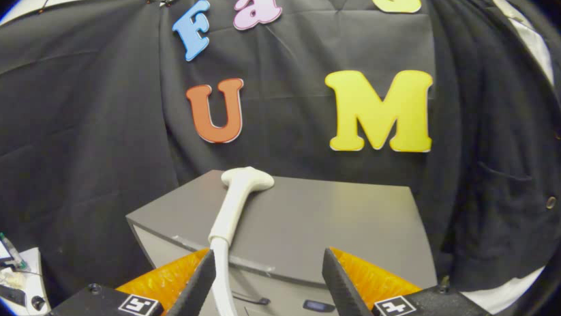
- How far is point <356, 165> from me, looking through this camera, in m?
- I'd say 0.775 meters.
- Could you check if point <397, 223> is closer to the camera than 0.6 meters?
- Yes.
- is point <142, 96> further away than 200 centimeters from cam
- No.
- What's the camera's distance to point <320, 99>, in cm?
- Depth: 75.4 centimeters.
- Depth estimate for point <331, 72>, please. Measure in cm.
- The camera is 71.0 centimeters from point <331, 72>.
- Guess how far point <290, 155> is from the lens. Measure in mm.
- It's roughly 860 millimeters from the lens.
